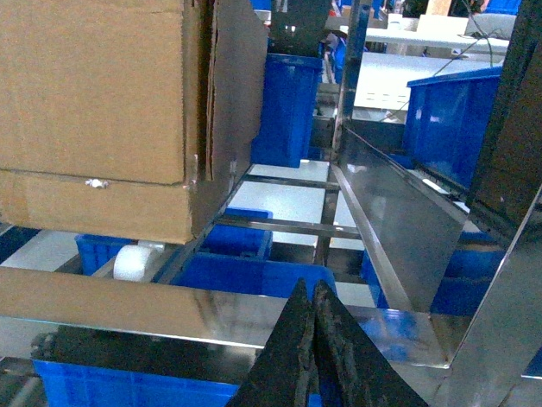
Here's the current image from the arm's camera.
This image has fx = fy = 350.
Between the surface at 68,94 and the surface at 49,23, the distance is 3.9 centimeters.
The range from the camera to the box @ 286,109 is 56.8 centimeters.
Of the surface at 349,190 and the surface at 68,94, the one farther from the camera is the surface at 349,190.
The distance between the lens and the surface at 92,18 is 20.1 centimeters.
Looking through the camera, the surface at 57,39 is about 20.7 centimeters away.
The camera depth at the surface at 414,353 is 18.5 centimeters.
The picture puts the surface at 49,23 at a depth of 20.4 centimeters.
